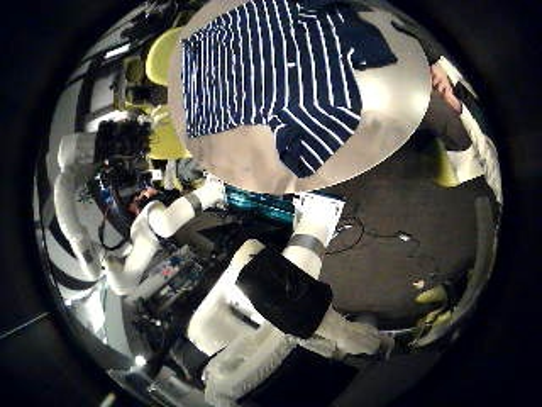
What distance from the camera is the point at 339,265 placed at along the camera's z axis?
1301 millimetres

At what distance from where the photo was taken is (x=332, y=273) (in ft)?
4.664

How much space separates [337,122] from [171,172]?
1.836 m

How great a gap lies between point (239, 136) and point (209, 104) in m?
0.161

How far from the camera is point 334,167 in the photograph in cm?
24.6

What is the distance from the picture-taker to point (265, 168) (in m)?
0.335

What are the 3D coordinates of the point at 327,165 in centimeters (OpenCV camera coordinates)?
(13.0, -7.4, 25.1)

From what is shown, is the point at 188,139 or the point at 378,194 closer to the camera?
the point at 188,139

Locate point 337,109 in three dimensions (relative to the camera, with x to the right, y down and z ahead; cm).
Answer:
(13.0, -16.6, 18.2)

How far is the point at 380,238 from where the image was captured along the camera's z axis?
35.61 inches

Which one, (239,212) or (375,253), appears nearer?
(239,212)

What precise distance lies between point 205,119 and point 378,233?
56.86 inches

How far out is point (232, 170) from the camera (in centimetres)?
39.7

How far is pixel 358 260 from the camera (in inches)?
44.49

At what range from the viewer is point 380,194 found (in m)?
0.780

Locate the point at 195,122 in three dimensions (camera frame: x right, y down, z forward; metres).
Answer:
(-0.254, -0.277, 0.377)

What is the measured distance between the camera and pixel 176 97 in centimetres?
36.8

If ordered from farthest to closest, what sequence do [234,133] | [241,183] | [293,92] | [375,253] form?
[375,253], [241,183], [234,133], [293,92]

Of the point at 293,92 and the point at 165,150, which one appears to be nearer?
the point at 293,92

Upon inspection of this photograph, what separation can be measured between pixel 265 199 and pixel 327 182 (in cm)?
25.1

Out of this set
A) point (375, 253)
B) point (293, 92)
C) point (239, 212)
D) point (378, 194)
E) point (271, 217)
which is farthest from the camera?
point (375, 253)

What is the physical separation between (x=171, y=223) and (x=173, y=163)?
150.8 cm

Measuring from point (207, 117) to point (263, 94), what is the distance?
21.2 cm
